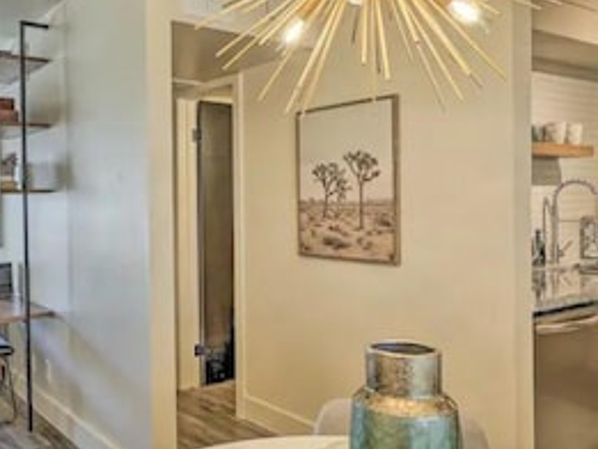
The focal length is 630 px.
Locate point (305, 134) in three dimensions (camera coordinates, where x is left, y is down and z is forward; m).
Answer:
(0.00, -0.47, 3.32)

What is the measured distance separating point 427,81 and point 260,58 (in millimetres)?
1004

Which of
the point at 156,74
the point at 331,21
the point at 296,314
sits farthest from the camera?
the point at 296,314

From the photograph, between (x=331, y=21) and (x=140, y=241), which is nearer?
(x=331, y=21)

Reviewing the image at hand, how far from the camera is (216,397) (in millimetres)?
4186

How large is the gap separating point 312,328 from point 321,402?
0.37 meters

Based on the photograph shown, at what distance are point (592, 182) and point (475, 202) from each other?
2037 millimetres

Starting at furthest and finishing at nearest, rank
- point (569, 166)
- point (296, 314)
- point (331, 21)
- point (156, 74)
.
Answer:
1. point (569, 166)
2. point (296, 314)
3. point (156, 74)
4. point (331, 21)

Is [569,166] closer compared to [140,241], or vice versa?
[140,241]

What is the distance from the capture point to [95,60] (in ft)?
10.0

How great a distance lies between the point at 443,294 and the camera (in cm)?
289

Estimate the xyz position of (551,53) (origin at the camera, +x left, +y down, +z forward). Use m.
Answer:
(-1.31, -0.94, 3.80)

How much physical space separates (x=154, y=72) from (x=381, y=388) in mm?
1987

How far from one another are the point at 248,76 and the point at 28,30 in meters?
1.45

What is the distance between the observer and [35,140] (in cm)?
379

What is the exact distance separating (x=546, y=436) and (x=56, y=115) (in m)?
2.91

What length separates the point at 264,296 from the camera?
3.61m

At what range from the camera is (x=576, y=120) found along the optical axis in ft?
14.3

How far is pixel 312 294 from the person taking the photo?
336cm

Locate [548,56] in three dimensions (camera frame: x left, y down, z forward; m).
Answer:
(-1.32, -0.94, 3.86)

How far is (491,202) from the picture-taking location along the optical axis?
8.97 feet

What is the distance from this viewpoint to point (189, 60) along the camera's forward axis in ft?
10.8

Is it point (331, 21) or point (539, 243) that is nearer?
point (331, 21)
